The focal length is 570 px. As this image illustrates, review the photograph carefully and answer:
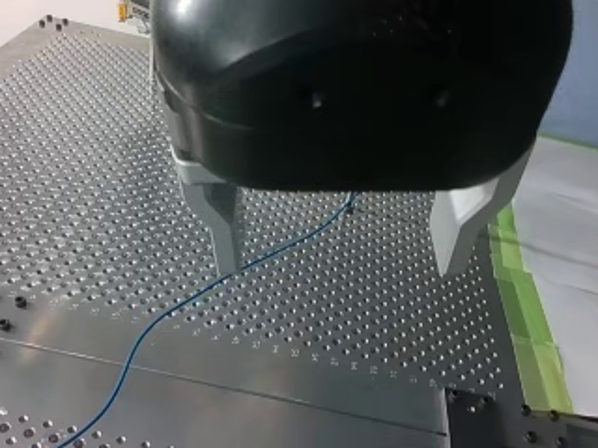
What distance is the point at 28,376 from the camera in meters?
0.48

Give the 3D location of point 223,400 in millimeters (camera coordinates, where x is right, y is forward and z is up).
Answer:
(-67, 499, -157)

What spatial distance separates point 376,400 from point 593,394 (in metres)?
0.24

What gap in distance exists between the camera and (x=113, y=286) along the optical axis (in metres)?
0.58

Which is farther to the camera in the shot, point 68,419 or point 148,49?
point 148,49

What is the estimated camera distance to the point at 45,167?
711 mm

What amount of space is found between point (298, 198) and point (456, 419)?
352 millimetres

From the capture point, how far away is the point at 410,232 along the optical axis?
2.457 feet

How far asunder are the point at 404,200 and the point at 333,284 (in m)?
0.22

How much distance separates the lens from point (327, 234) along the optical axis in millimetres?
714

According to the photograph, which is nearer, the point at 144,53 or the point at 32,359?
the point at 32,359

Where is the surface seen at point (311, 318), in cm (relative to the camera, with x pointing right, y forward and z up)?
(1.3, 59.6, -10.0)

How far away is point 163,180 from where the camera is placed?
0.74 metres

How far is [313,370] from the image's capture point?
1.779 ft

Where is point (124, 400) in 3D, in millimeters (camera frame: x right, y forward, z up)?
(-149, 481, -151)

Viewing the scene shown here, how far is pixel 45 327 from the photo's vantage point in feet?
1.72

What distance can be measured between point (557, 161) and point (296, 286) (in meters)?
0.61

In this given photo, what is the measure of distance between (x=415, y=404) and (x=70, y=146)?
54.3cm

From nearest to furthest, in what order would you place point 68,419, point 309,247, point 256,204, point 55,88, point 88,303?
point 68,419, point 88,303, point 309,247, point 256,204, point 55,88

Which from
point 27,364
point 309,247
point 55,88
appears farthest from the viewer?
point 55,88

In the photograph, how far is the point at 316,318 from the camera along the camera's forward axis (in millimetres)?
597

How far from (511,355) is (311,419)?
0.800ft

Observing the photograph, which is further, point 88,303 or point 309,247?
point 309,247
